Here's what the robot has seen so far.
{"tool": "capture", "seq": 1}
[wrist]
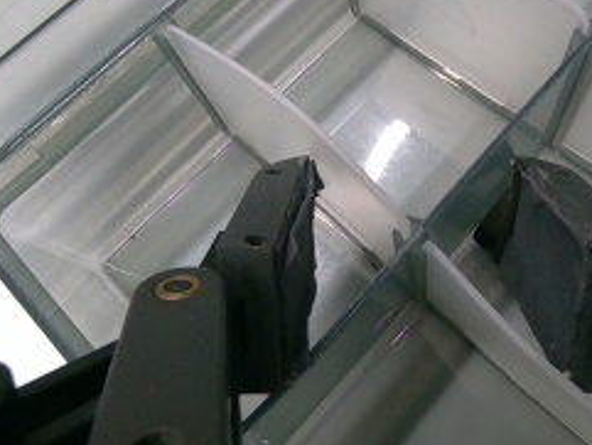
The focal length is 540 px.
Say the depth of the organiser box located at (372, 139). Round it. 5 inches
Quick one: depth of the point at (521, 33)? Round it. 4 inches
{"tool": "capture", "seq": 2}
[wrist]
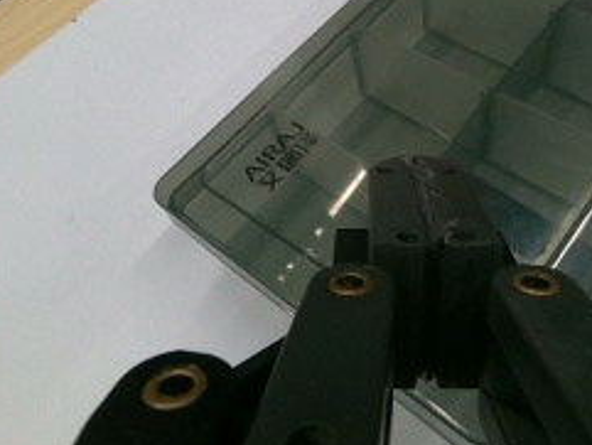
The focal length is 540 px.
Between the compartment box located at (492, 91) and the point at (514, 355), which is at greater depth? The compartment box located at (492, 91)
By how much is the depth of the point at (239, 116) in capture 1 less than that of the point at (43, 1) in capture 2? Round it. 10 inches
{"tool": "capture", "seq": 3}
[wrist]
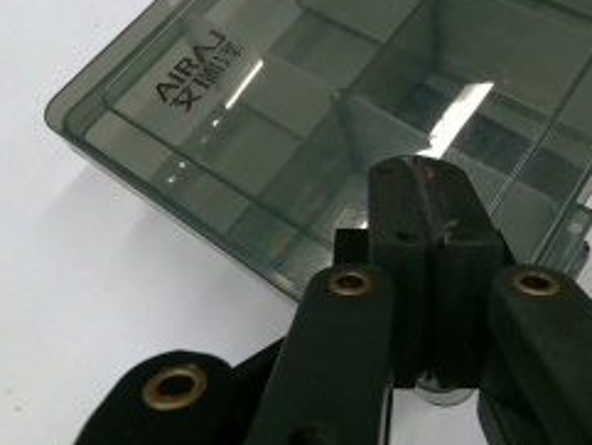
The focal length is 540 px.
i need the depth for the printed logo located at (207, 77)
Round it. 6 inches
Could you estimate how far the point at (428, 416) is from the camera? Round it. 6 inches
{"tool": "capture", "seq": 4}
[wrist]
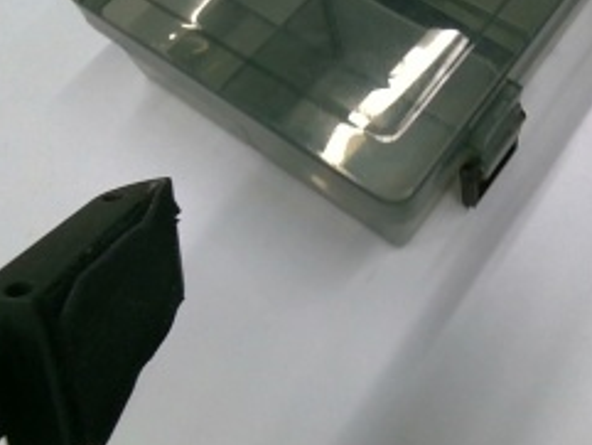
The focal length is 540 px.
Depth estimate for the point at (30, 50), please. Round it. 9 inches
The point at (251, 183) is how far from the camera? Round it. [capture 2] 7 inches
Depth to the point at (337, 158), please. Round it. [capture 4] 5 inches
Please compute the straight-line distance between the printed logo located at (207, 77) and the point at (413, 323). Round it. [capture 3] 4 inches
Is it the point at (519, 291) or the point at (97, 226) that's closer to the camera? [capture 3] The point at (519, 291)
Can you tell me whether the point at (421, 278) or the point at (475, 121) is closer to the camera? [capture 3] The point at (421, 278)
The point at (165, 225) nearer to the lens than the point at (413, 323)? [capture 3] No
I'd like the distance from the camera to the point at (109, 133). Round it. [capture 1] 5 inches
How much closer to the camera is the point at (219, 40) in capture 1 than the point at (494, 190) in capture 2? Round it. 3 inches
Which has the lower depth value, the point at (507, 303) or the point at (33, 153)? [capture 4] The point at (507, 303)
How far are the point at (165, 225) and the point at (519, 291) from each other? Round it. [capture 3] 6 inches
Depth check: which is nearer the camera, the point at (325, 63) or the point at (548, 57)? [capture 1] The point at (548, 57)
